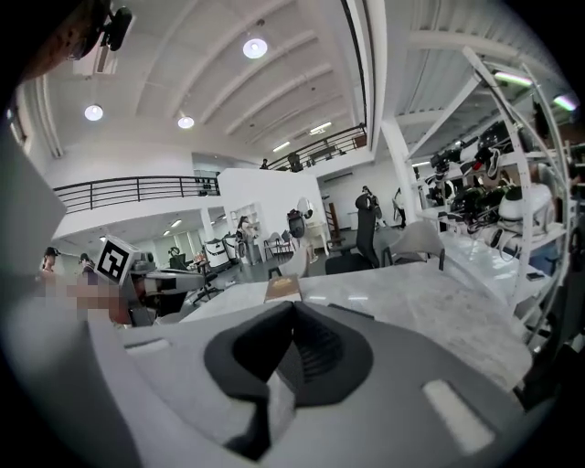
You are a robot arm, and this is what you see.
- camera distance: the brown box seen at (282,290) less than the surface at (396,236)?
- yes
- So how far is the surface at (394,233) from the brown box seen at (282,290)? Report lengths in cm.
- 441.6 cm
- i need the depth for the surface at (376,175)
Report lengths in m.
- 4.632 m
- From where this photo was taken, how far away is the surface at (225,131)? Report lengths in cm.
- 552.5 cm
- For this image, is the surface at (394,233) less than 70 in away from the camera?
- no
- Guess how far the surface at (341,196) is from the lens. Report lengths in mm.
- 5342 mm
